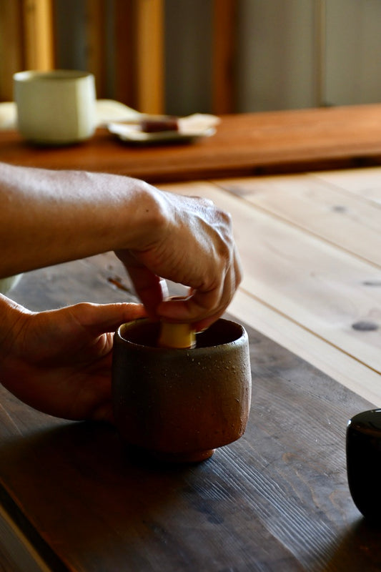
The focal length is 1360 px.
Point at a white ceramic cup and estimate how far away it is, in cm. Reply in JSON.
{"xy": [55, 106], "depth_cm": 202.2}
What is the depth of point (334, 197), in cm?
185.6
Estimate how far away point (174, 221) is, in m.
1.049
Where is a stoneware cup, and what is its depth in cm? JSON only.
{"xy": [181, 390], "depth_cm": 102.3}
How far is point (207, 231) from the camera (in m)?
1.074
